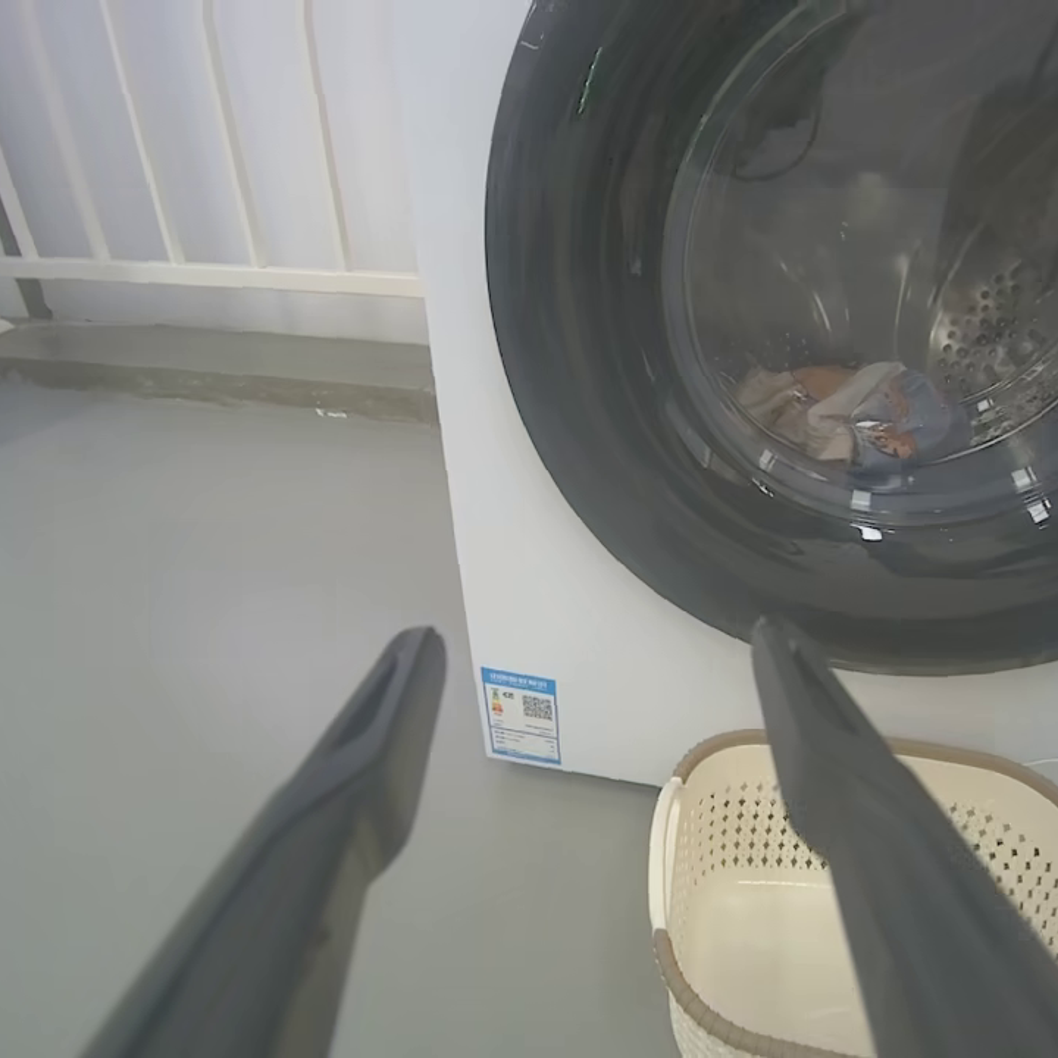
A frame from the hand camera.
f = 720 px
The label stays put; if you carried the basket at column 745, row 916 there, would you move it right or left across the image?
Left.
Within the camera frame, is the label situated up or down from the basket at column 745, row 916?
Up.
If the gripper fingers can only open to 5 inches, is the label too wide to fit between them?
No.
